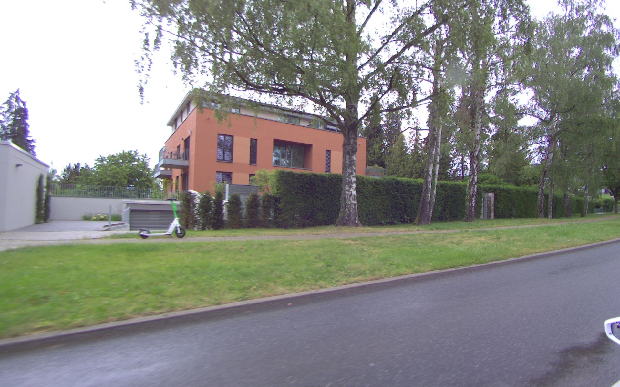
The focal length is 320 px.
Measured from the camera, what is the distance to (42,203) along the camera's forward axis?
55.3 ft

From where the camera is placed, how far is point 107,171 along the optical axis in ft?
139

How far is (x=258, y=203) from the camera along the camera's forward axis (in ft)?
48.9

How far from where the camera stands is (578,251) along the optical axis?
8930mm

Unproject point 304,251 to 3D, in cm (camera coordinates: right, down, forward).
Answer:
(-19, 122, 727)

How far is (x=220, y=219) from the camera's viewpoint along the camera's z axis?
13.6 meters

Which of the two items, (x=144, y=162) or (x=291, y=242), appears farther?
(x=144, y=162)

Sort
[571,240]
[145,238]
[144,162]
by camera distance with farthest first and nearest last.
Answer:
[144,162] > [571,240] > [145,238]

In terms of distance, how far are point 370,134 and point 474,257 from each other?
143 feet

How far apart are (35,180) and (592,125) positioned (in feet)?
111

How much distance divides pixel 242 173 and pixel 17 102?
3759 centimetres

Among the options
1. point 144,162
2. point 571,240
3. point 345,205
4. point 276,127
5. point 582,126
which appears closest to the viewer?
point 571,240

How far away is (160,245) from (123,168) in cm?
4225

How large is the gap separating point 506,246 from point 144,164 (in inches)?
1951

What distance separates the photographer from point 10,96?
138 ft

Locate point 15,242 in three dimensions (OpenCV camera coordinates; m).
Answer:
(-7.40, 1.12, 7.94)

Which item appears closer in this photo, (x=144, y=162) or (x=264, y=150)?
(x=264, y=150)

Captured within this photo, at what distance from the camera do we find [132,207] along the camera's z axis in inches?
852

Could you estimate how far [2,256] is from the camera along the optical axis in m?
6.27

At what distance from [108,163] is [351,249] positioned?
52293mm

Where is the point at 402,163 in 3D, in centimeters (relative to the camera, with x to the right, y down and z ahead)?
(1162, -407, 4080)

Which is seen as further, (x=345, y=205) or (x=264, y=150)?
(x=264, y=150)

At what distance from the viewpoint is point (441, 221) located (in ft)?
56.9
